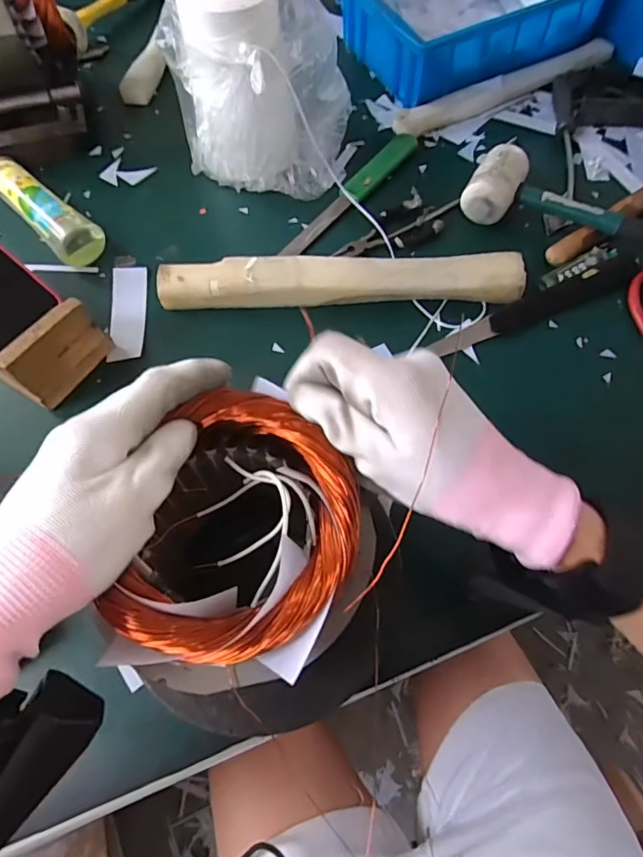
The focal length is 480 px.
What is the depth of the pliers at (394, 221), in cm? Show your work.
Edges: (333, 254), (457, 198)
True span parallel to the image plane ≈ 13.9 cm
Apparent span = sqrt((457 - 333)^2 + (254 - 198)^2) = 136 px
Distance from the camera = focal length * true span / apparent span = 480 * 13.9 / 136 = 49.1 cm
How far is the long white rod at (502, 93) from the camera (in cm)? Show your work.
Edges: (393, 129), (613, 49)
True span parallel to the image plane ≈ 28.4 cm
Apparent span = sqrt((613 - 393)^2 + (129 - 49)^2) = 234 px
Distance from the camera = focal length * true span / apparent span = 480 * 28.4 / 234 = 58.3 cm
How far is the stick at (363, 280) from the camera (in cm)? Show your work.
Edges: (156, 285), (527, 276)
True span parallel to the image plane ≈ 34.7 cm
Apparent span = sqrt((527 - 156)^2 + (285 - 276)^2) = 371 px
Distance from the camera = focal length * true span / apparent span = 480 * 34.7 / 371 = 44.9 cm
